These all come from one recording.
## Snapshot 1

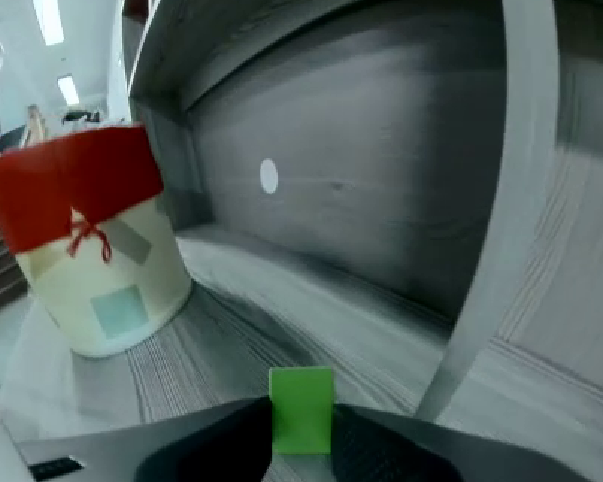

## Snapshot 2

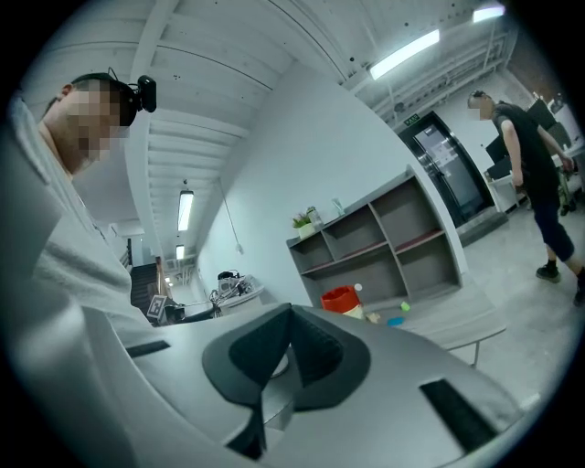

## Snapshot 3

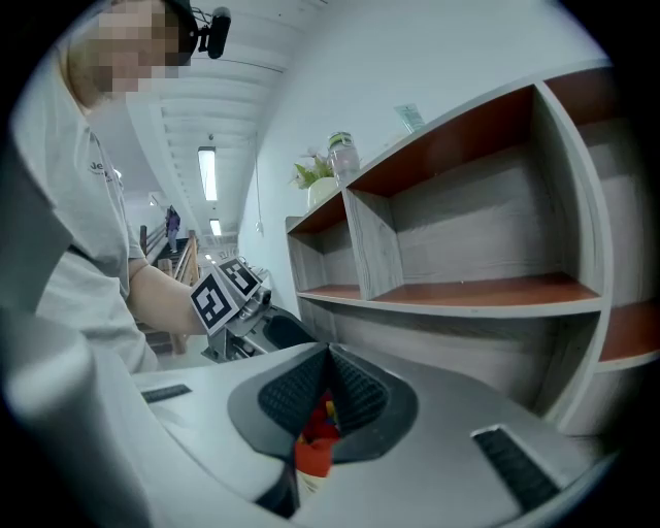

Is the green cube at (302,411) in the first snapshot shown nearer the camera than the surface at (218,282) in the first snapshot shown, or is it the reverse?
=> green cube at (302,411) in the first snapshot shown
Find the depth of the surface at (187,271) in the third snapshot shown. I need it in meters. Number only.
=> 2.636
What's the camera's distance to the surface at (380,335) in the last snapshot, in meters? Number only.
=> 0.394
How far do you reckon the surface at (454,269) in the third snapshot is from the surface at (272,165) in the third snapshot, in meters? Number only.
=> 1.236
